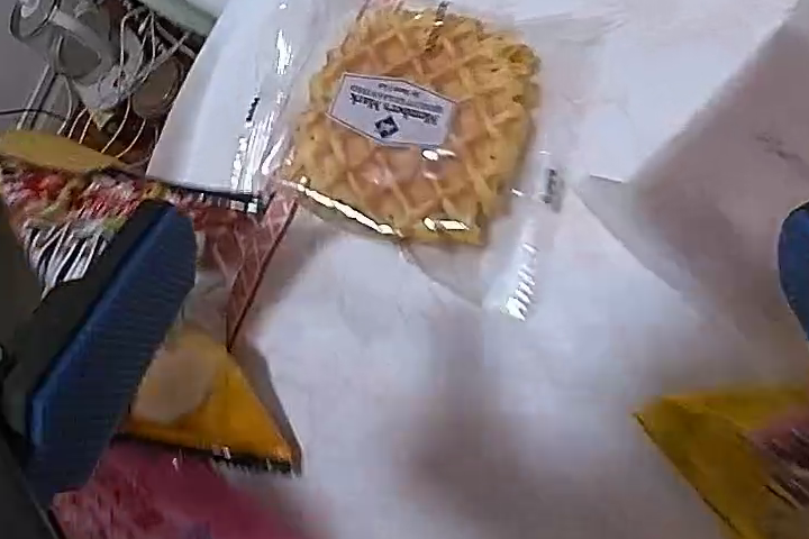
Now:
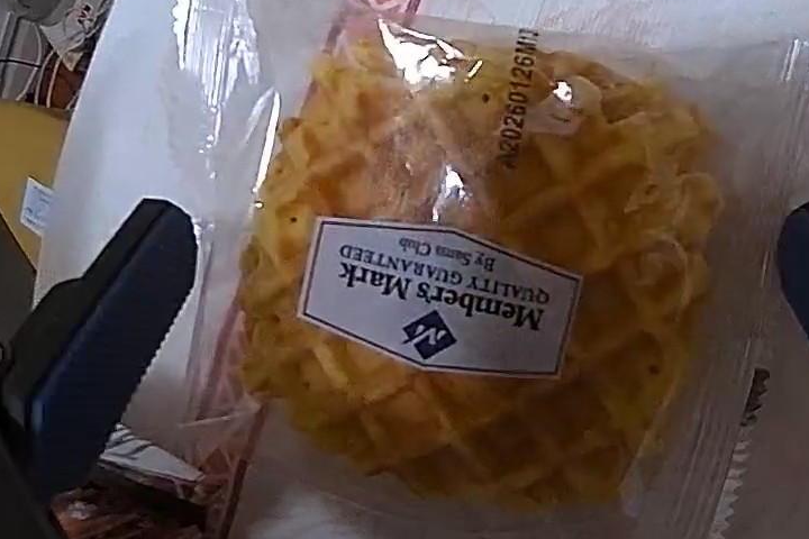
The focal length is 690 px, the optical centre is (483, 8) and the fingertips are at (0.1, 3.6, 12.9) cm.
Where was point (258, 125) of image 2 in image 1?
[314, 52]
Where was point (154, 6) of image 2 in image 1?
[254, 12]
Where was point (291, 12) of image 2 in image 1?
[340, 5]
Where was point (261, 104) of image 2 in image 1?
[316, 51]
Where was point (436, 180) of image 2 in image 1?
[398, 60]
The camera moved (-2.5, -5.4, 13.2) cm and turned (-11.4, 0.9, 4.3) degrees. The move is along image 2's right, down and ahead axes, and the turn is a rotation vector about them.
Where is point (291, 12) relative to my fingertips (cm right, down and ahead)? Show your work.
Same point in image 1: (340, 5)
Lens distortion: small
Corrected for the turn = (340, 5) rotated by (11.4, -0.9, -4.3) degrees = (321, -123)
Disparity in y = -123 − 12 = -135 px
Pixels from centre = -123 − 8 = -131 px
Depth = (focal length × move down − pixels from centre × move ahead) / disparity = (690 × (-5.4) − (-131) × 13.2) / (-135) = (-3726 − (-1729.2)) / (-135) = -1996.8 / (-135) = 14.8 cm
Right of the camera = (x − centre x) × depth / focal length = (291 − 483) × 14.8 / 690 = -4.1 cm
Down from the camera = (y − centre y) × depth / focal length = (12 − 8) × 14.8 / 690 = 0.1 cm
Offset = (right, down, depth) − fingertips = (-4.1, 0.1, 14.8) − (0.1, 3.6, 12.9) = (-4.2, -3.5, 1.9) cm
Between the fingers? no
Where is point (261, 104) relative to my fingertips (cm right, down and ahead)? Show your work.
Same point in image 1: (316, 51)
Lens distortion: small
Corrected for the turn = (316, 51) rotated by (11.4, -0.9, -4.3) degrees = (302, -74)
Disparity in y = -74 − 104 = -178 px
Pixels from centre = -74 − 8 = -82 px
Depth = (focal length × move down − pixels from centre × move ahead) / disparity = (690 × (-5.4) − (-82) × 13.2) / (-178) = (-3726 − (-1082.4)) / (-178) = -2643.6 / (-178) = 14.9 cm
Right of the camera ≈ -5.0 cm
Down from the camera ≈ 2.2 cm
Offset = (right, down, depth) − fingertips = (-5.0, 2.2, 14.9) − (0.1, 3.6, 12.9) = (-5.1, -1.4, 2.0) cm
Between the fingers? no
